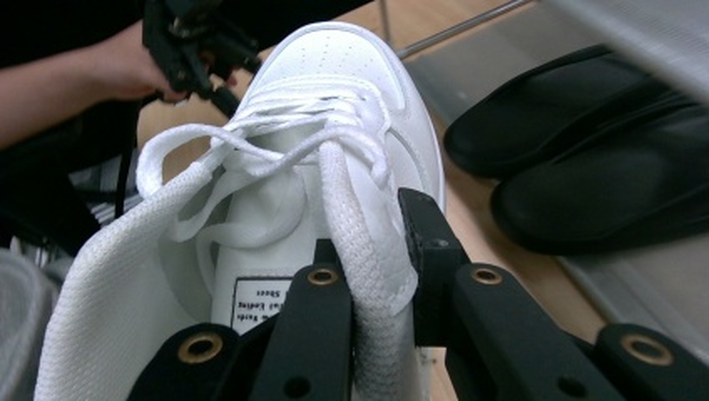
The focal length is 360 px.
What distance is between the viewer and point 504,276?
0.240ft

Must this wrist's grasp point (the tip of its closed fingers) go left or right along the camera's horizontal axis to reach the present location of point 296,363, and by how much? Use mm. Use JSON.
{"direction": "left", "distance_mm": 17}

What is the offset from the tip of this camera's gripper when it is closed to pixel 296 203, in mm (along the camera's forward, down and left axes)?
(1, -6, 26)

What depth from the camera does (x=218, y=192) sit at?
117 mm

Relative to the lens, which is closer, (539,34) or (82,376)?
(82,376)

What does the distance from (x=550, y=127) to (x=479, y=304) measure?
336mm

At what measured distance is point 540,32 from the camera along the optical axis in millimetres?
462

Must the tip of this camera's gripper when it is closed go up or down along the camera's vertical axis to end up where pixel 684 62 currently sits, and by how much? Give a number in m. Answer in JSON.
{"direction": "up", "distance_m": 0.064}

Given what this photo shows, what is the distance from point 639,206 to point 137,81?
467mm

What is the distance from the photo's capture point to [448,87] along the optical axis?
1.457 ft

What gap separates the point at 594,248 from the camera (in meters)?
0.284

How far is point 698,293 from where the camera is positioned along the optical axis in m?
0.272

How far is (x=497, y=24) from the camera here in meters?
0.491

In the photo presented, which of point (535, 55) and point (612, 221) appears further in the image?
point (535, 55)

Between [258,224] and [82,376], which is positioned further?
[258,224]

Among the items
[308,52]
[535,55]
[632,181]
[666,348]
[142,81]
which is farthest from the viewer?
[535,55]

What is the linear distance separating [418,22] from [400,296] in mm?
546

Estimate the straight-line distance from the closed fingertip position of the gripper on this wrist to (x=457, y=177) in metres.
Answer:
0.285

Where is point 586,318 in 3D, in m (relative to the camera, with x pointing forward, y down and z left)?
(0.284, 0.093, -0.183)

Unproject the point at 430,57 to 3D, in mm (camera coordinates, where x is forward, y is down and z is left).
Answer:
(483, -190, -103)

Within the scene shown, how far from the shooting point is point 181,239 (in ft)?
0.341

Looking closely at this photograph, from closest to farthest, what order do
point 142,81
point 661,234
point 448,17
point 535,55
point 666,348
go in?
1. point 666,348
2. point 661,234
3. point 142,81
4. point 535,55
5. point 448,17

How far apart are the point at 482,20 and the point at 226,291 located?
20.48 inches

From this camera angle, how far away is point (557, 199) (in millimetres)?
303

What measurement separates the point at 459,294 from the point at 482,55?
465 millimetres

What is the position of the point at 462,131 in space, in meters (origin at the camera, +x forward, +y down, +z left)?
(0.363, -0.069, -0.109)
